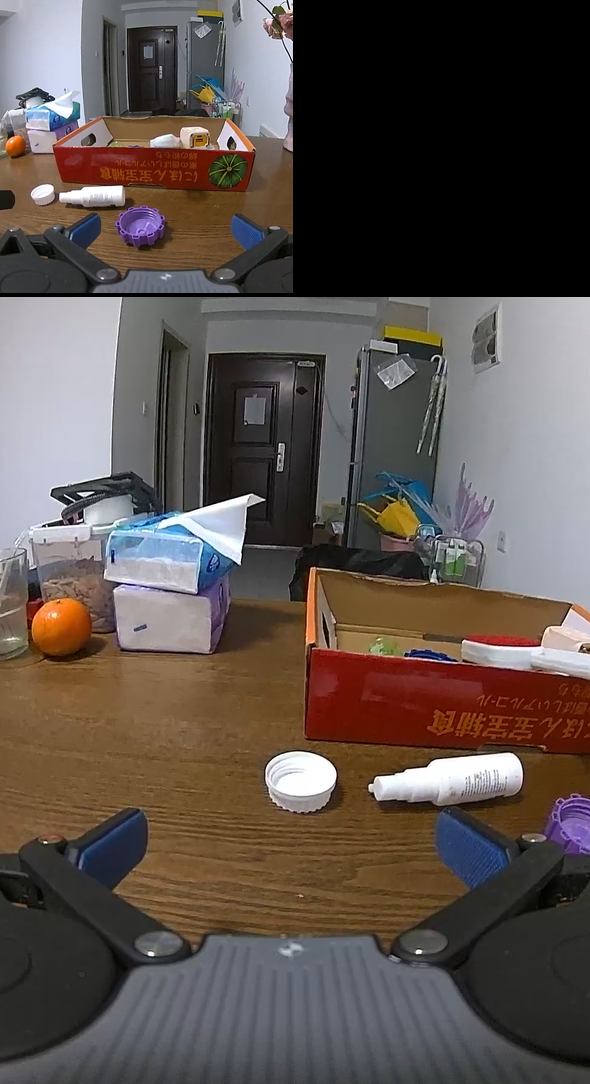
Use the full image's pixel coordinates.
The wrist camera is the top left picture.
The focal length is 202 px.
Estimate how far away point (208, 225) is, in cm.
23.8
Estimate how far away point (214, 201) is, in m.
0.28
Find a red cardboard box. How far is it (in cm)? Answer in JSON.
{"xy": [155, 166], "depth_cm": 29.5}
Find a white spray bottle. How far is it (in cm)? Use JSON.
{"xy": [94, 196], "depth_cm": 25.5}
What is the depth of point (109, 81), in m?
3.52
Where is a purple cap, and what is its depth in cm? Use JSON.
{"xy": [140, 226], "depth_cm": 23.0}
